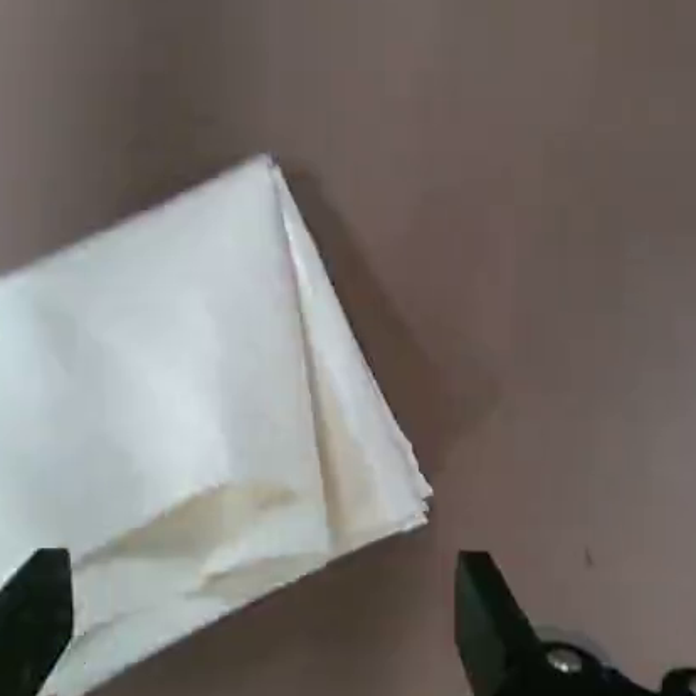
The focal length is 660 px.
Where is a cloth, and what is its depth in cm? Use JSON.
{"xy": [131, 424], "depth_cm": 29.6}
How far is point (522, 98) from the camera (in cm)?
29.6
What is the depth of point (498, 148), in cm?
30.0
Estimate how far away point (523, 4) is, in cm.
29.0
